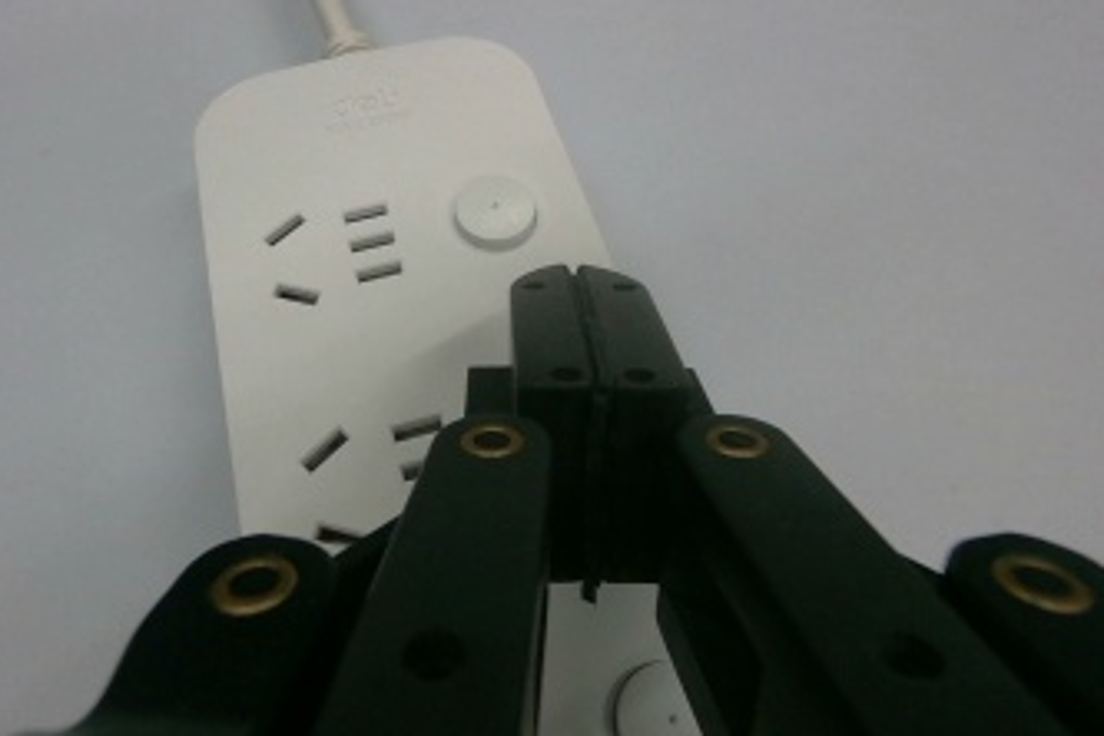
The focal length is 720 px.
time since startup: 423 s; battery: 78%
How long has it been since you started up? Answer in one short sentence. It has been 423 seconds since startup.
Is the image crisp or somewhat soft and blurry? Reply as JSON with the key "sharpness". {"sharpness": "somewhat soft and blurry"}
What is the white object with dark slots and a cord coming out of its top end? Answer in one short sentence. It is a power strip.
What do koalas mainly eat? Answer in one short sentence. Koalas mainly eat eucalyptus leaves.
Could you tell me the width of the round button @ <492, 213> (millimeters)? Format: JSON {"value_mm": 15}
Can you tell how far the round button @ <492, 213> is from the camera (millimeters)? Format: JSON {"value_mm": 129}
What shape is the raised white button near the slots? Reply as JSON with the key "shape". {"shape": "round"}
